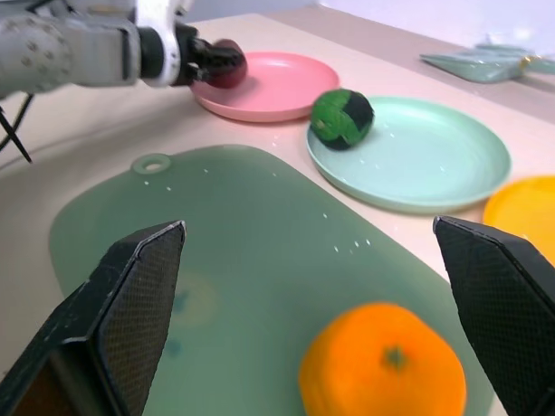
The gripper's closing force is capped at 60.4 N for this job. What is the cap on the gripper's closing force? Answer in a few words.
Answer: 60.4 N
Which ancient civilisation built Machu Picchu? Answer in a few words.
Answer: The Inca
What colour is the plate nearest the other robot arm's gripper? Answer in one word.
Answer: Pink
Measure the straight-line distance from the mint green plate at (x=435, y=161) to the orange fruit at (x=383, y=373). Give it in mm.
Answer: 259 millimetres
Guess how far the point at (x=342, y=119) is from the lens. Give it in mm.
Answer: 342 millimetres
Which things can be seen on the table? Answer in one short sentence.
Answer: There are several coloured plates, a cutting board, an orange fruit, a green and black ball, and a dark red round object held by another robot arm.
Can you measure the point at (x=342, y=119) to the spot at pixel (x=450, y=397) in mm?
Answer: 256 millimetres
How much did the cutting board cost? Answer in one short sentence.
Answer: The photo doesn't show what the cutting board cost, so I can't tell.
